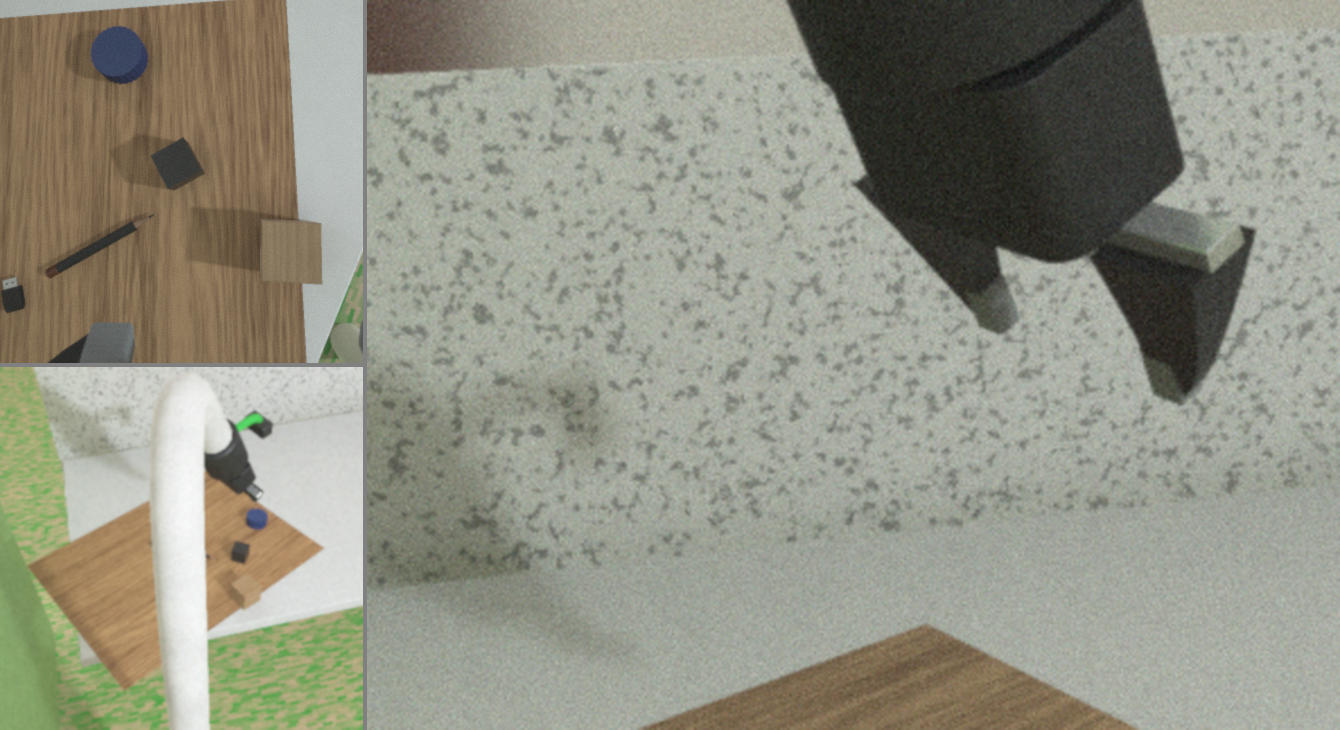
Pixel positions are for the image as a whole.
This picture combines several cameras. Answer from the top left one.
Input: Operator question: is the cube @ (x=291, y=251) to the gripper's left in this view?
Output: No
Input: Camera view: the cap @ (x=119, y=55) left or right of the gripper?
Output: Left
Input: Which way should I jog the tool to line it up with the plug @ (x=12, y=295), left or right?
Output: Left
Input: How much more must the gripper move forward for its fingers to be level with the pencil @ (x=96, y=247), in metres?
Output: 0.252 metres
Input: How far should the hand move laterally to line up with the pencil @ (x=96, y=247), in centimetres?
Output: Left: 10.8 centimetres
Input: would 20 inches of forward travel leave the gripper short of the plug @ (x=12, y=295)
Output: No
